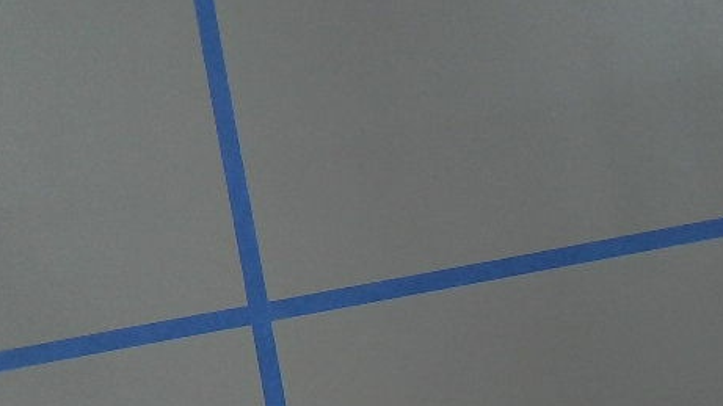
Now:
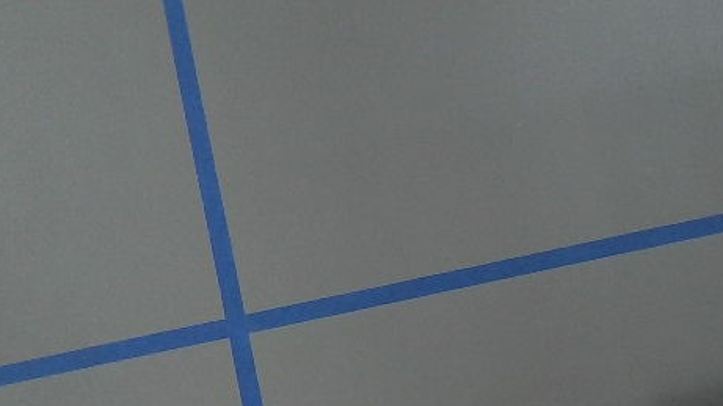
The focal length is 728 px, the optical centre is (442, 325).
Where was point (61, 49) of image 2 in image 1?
[84, 23]
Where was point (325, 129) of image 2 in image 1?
[354, 113]
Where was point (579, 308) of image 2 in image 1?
[610, 304]
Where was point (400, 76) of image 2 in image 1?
[432, 60]
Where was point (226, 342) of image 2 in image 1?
[248, 329]
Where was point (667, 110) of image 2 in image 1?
[705, 103]
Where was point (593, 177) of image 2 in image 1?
[628, 170]
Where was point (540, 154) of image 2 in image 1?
[574, 144]
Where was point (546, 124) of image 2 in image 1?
[581, 114]
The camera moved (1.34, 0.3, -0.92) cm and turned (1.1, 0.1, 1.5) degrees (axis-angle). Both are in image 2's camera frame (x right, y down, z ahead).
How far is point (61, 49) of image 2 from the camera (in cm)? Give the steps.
In image 1: (84, 23)
Lens distortion: small
Without the rotation = (84, 23) rotated by (-1.1, -0.1, -1.5) degrees = (78, 48)
Shift in x = 78 − 61 = 17 px
Pixels from centre = 78 − 442 = -364 px
Depth = (focal length × move right − pixels from centre × move ahead) ÷ shift = (728 × 1.34 − (-364) × (-0.92)) ÷ 17 = (975.52 − 334.88) ÷ 17 = 640.64 ÷ 17 = 37.7 cm
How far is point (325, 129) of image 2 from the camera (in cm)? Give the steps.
In image 1: (354, 113)
Lens distortion: small
Without the rotation = (354, 113) rotated by (-1.1, -0.1, -1.5) degrees = (348, 130)
Shift in x = 348 − 325 = 23 px
Pixels from centre = 348 − 442 = -94 px
Depth = (focal length × move right − pixels from centre × move ahead) ÷ shift = (728 × 1.34 − (-94) × (-0.92)) ÷ 23 = (975.52 − 86.48) ÷ 23 = 889.04 ÷ 23 = 38.7 cm
